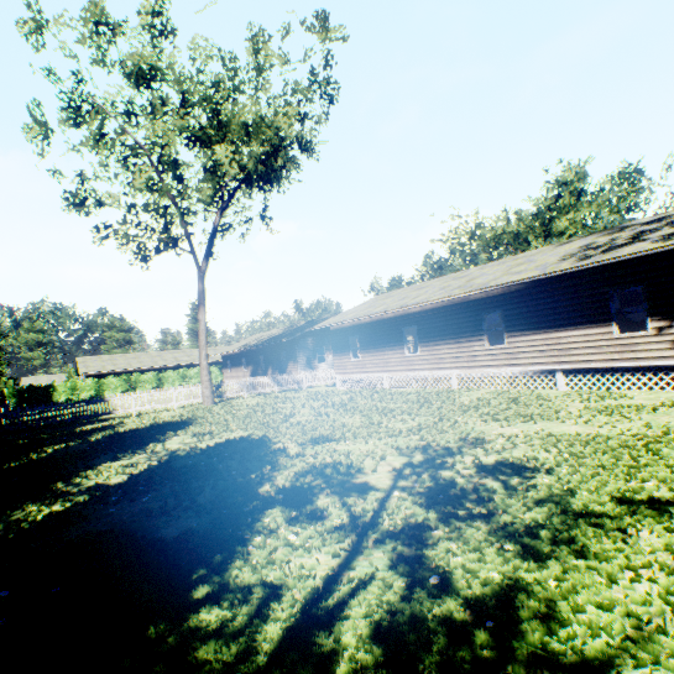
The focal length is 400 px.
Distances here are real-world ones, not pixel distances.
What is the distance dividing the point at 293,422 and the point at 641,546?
11.2 metres

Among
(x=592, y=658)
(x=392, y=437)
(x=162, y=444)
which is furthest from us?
(x=162, y=444)

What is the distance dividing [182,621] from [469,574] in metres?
2.66

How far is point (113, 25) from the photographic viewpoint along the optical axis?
16687 millimetres

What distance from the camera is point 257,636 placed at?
9.96ft

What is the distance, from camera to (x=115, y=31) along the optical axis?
660 inches

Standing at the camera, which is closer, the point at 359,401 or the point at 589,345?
the point at 589,345

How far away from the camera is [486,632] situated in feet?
9.26

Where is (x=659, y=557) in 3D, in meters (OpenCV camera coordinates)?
(3.07, 2.11, 3.77)

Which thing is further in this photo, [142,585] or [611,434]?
[611,434]

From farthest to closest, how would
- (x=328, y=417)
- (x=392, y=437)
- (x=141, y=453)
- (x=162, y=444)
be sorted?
(x=328, y=417), (x=162, y=444), (x=141, y=453), (x=392, y=437)

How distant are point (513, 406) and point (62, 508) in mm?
12466

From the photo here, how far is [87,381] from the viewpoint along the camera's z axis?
1747 inches

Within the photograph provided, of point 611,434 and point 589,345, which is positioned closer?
point 611,434

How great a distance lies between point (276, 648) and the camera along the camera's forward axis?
2.90m

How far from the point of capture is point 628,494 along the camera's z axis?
5.35m

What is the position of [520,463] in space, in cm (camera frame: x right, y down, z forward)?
(330, 231, 715)

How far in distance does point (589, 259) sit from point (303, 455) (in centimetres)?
1176

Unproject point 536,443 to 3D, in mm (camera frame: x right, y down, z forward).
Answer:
(4124, 2239, 8233)

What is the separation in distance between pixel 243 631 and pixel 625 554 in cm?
357

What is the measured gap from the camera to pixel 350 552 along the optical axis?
173 inches

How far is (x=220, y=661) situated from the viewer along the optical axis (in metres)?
2.74

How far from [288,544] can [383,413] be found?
374 inches
